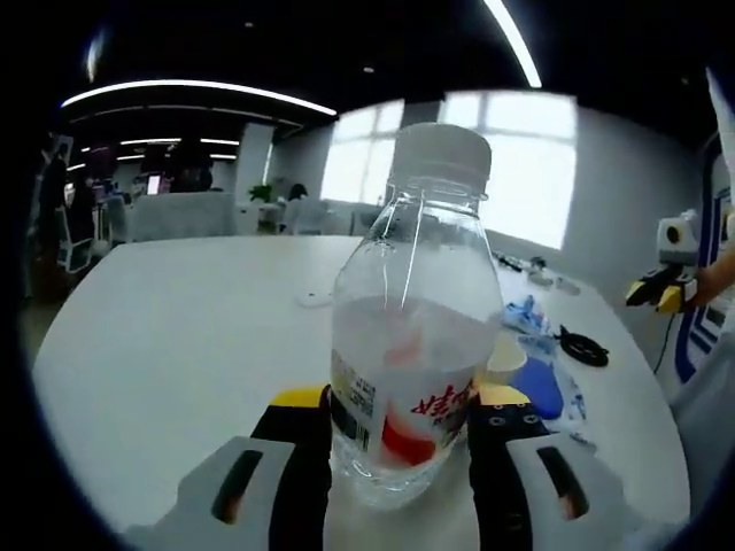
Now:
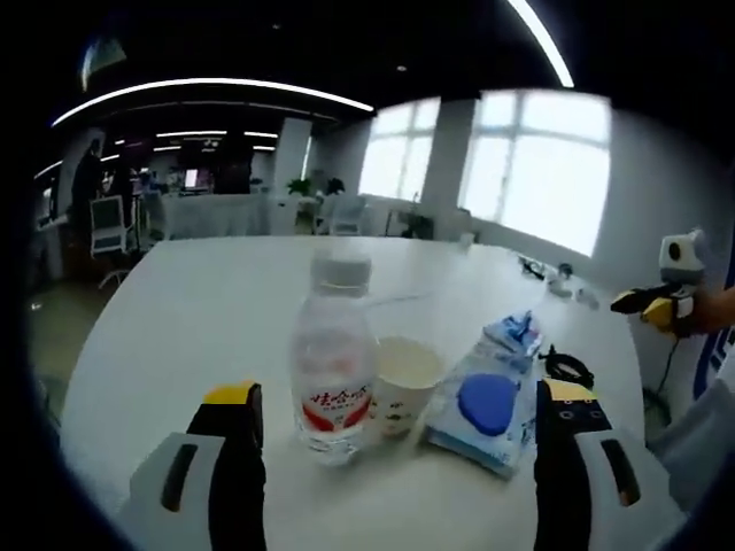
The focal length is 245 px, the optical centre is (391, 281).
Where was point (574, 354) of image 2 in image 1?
[583, 333]
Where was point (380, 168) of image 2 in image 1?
[342, 172]
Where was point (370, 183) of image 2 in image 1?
[331, 188]
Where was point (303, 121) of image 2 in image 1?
[265, 126]
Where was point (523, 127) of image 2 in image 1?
[487, 128]
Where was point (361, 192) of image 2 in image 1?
[323, 197]
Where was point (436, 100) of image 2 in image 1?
[400, 103]
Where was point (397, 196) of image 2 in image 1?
[360, 201]
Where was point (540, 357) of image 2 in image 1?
[555, 337]
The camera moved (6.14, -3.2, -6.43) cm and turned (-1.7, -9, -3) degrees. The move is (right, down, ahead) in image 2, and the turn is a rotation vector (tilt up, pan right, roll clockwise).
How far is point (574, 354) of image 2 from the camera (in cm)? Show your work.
Same point in image 1: (583, 333)
Lens distortion: too large to triangulate
Estimated depth ≈ 40.4 cm
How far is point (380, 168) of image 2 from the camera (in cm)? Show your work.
Same point in image 1: (342, 172)
Lens distortion: too large to triangulate
Estimated depth ≈ 401.3 cm
